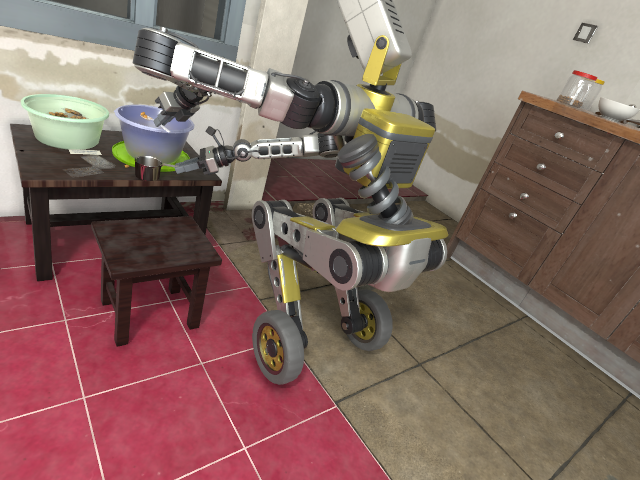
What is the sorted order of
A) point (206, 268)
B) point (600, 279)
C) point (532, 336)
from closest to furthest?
point (206, 268), point (600, 279), point (532, 336)

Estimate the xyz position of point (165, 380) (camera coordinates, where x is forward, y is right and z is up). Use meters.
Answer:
(1.086, -0.418, -0.381)

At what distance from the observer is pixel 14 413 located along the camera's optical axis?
90.6 centimetres

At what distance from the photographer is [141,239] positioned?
112.2 centimetres

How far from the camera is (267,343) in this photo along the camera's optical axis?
3.796 ft

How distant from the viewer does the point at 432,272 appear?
204.5cm

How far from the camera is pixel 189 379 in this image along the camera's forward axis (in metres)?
1.11

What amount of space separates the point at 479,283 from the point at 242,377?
1.41 metres

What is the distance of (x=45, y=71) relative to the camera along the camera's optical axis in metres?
1.31

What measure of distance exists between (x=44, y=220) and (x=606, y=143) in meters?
2.00

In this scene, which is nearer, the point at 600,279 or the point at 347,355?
the point at 347,355

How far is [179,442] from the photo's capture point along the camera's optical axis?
955 millimetres

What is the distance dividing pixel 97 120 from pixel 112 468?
997 millimetres

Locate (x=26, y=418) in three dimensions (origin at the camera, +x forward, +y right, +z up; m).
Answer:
(0.904, -0.662, -0.403)

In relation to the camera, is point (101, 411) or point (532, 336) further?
point (532, 336)

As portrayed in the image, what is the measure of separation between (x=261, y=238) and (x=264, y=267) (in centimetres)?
47.6

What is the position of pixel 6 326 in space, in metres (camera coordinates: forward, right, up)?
(1.089, -0.852, -0.235)

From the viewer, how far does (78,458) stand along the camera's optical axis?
865mm

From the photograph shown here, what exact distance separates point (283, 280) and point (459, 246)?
4.441 feet

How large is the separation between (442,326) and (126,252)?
123.1 centimetres

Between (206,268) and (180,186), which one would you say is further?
(180,186)

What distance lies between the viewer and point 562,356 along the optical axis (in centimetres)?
172.6

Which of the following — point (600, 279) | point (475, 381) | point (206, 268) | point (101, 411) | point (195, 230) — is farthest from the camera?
point (600, 279)
